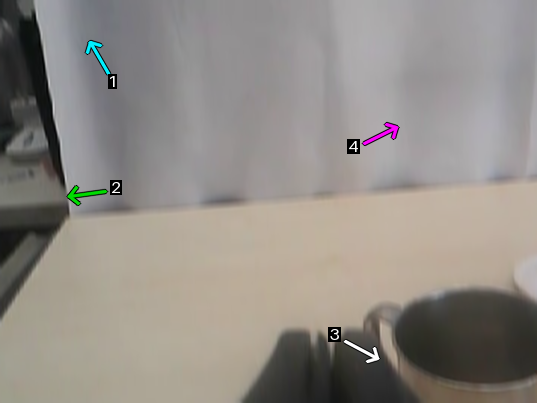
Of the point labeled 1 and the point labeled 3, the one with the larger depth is the point labeled 1.
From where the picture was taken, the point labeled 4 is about 0.649m away.
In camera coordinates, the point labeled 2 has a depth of 0.701m.
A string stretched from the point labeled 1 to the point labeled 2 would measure 0.149m.
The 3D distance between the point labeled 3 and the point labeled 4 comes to 0.561m.
